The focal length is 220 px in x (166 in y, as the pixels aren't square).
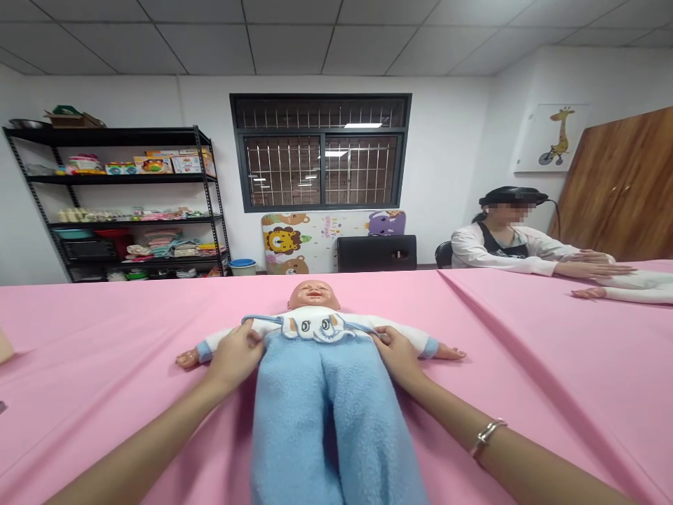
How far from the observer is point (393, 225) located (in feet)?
8.760

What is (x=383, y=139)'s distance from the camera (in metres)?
2.460

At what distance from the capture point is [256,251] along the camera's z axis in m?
2.297

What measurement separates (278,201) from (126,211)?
61.47 inches

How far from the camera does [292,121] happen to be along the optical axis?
214.1 centimetres

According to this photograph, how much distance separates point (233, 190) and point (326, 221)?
1104mm

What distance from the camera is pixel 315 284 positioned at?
1.653 feet

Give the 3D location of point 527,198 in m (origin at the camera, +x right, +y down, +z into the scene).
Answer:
(0.867, -0.330, 1.209)

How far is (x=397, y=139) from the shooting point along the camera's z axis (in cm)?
238.7

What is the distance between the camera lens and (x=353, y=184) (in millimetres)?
2665

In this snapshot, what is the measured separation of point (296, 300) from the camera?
1.517ft

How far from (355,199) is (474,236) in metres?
1.670

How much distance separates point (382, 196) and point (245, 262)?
1.829 m

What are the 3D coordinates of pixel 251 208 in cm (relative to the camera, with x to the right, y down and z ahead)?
(-87.8, -60.8, 220.0)

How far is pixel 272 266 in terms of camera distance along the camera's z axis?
7.792ft

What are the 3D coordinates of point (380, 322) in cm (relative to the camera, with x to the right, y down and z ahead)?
(8.1, 17.7, 44.8)

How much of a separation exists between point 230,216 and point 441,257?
6.439 ft
